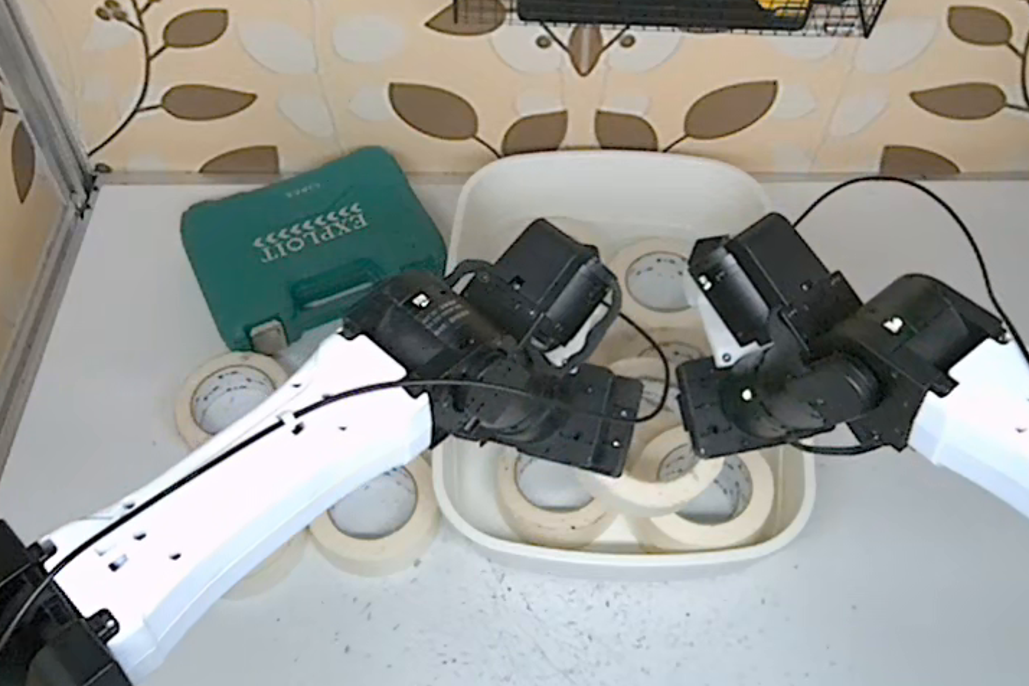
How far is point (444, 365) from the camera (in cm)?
52.0
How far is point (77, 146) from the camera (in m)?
1.233
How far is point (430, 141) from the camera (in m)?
1.229
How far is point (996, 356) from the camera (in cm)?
53.0
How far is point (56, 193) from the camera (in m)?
1.257
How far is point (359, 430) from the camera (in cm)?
50.7
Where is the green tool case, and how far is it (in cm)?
(254, 257), 110.6 cm
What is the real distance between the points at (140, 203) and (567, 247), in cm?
79.3
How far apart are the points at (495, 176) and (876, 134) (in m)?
0.452
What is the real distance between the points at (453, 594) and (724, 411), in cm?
34.5
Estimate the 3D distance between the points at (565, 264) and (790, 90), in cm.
68.5
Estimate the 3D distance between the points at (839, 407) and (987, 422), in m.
0.073
